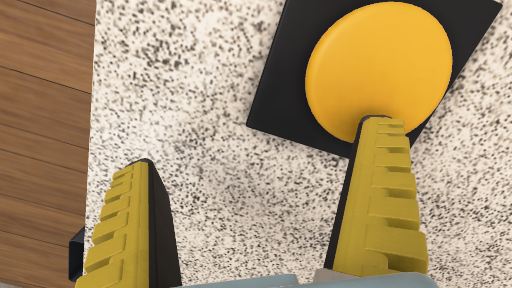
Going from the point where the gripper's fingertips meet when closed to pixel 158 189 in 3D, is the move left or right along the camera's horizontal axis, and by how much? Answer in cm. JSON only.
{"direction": "left", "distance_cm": 4.6}

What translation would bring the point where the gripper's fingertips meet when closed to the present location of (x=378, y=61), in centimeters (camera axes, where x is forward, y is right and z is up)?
(-1.7, 5.8, 4.8)

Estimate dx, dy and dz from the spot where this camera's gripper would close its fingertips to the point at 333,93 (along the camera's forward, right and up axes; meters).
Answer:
(-0.010, 0.039, 0.034)

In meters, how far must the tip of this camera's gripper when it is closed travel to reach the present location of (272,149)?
0.05

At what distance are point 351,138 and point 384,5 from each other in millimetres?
64

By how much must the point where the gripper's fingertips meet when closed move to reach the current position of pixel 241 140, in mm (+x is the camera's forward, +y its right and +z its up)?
(44, -10, 11)

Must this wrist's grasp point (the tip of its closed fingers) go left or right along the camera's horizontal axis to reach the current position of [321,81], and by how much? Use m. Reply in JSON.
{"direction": "right", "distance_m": 0.032}

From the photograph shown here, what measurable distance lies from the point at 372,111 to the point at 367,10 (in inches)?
1.87

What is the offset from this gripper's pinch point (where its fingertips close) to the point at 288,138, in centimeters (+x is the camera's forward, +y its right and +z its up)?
(3.2, 2.2, 1.3)

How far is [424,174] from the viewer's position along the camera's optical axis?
0.19m

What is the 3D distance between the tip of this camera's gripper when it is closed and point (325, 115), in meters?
0.04

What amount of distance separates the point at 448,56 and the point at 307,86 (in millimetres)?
66

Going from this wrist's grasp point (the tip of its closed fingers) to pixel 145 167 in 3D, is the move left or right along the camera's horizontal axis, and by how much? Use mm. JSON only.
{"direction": "left", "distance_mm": 56}

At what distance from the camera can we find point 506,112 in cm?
16.9

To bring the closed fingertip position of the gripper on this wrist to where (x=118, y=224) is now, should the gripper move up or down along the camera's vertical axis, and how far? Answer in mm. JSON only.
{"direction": "down", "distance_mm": 20}

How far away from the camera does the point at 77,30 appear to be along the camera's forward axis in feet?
3.29

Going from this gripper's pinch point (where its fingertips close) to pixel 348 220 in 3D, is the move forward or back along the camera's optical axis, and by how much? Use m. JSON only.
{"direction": "back", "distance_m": 0.068}

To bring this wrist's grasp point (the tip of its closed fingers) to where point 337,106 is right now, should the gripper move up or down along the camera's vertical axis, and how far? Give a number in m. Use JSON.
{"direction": "up", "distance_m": 0.028}

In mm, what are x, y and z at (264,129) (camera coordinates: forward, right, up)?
(170, 6, 9)

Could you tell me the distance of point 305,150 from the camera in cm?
18.6
